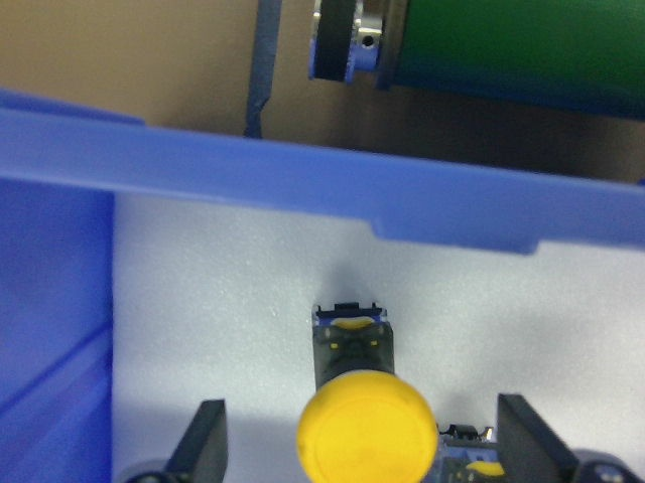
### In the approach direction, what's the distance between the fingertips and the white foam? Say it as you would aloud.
five centimetres

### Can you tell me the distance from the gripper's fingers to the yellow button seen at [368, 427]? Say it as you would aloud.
four centimetres

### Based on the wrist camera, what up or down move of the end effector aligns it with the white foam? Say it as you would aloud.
three centimetres up

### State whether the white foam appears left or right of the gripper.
left

